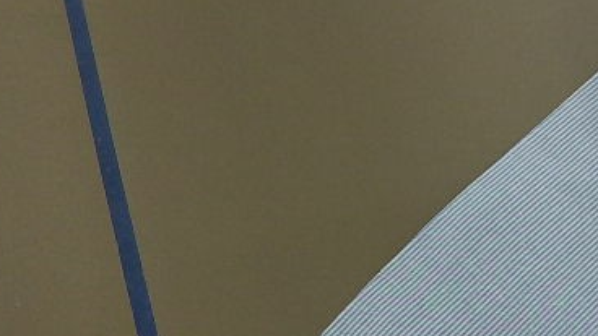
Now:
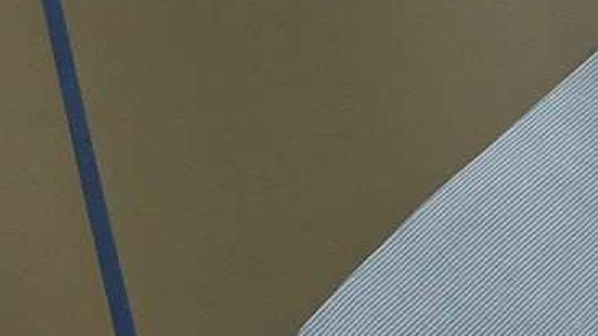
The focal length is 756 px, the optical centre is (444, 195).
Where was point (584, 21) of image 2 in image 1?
out of view
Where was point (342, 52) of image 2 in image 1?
[359, 62]
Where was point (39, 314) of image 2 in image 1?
[64, 320]
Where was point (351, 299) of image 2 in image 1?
[370, 306]
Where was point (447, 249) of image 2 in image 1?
[464, 256]
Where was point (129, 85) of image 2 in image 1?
[150, 95]
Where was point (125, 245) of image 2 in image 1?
[148, 253]
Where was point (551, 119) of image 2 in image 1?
[567, 127]
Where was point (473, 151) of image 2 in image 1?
[490, 159]
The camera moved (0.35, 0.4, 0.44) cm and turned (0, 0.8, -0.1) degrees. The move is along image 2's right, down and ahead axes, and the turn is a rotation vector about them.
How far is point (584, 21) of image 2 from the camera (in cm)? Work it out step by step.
In image 1: out of view, so can't triangulate
Depth by eye ≈ 45.3 cm
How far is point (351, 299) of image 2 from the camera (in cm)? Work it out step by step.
In image 1: (370, 306)
Lens distortion: small
Without the rotation = (370, 306) rotated by (0, -0.8, 0.1) degrees = (359, 306)
Parallax in x = 359 − 351 = 8 px, too small to triangulate
Depth by eye ≈ 39.6 cm
